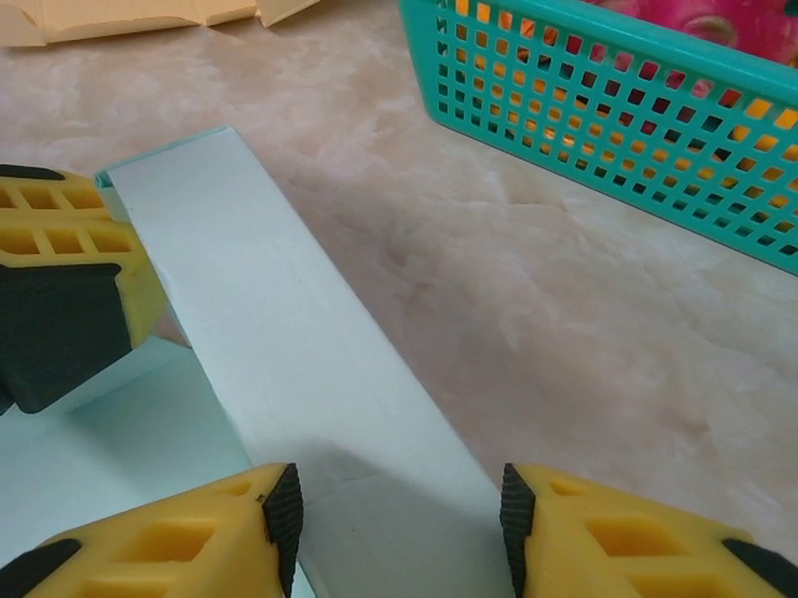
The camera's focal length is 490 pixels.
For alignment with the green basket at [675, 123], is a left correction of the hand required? No
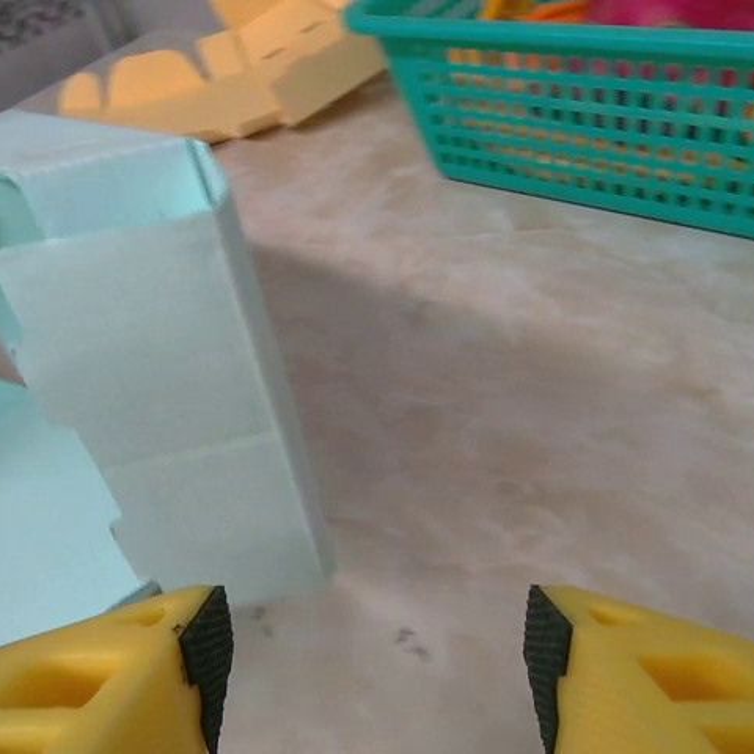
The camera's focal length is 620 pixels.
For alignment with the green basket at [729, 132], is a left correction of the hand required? No
